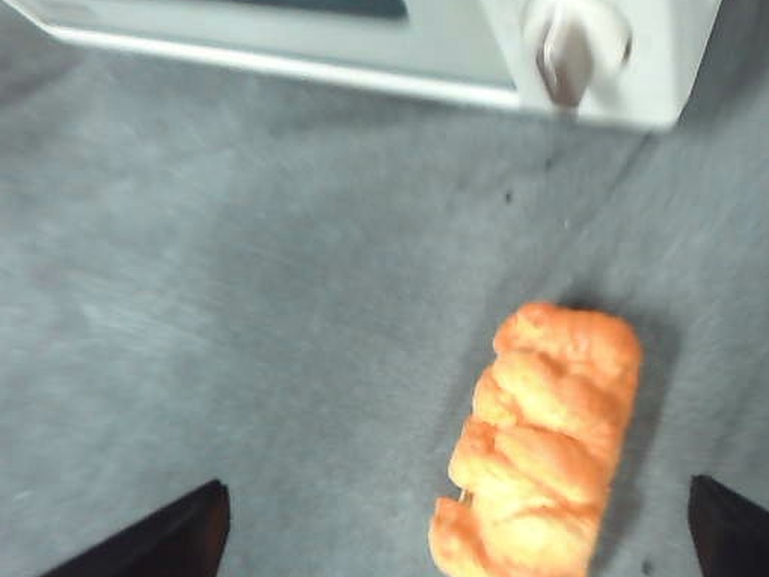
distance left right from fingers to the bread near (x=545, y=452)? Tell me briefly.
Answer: Just about 1.1 in right.
